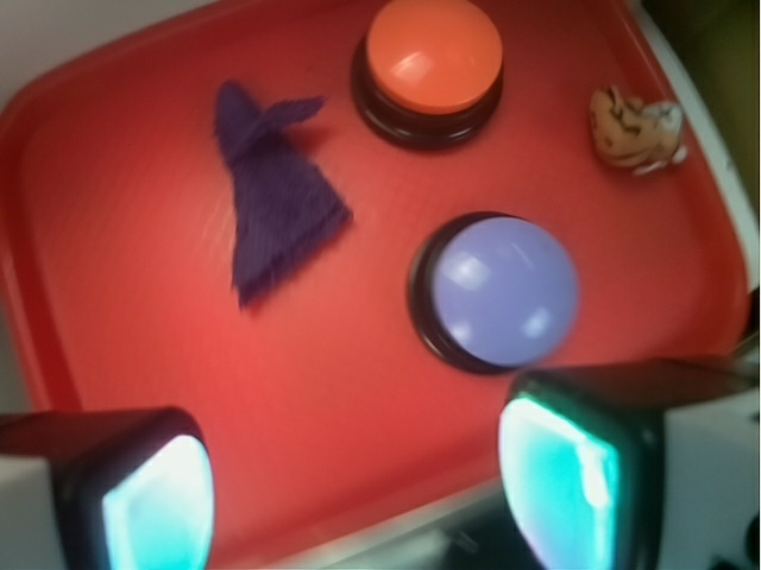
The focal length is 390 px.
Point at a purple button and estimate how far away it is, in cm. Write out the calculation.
Location: (504, 291)
Opposite edges: (409, 293), (578, 293)
Apparent span = 578 − 409 = 169 px
Physical span ≈ 8.4 cm
Distance = focal length × physical span ÷ apparent span = 390 × 8.4 ÷ 169 = 19.4 cm
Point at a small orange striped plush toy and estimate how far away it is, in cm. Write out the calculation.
Location: (636, 128)
Opposite edges: (591, 134), (683, 125)
Apparent span = √((683 − 591)² + (134 − 125)²) = 92 px
Physical span ≈ 5.0 cm
Distance = focal length × physical span ÷ apparent span = 390 × 5.0 ÷ 92 = 21.2 cm
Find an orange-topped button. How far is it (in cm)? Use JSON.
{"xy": [432, 61], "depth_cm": 19.0}
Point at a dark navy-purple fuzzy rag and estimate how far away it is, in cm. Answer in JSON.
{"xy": [276, 201], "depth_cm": 20.8}
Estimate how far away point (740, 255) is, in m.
0.217
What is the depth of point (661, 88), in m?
0.224
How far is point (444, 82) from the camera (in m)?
0.191
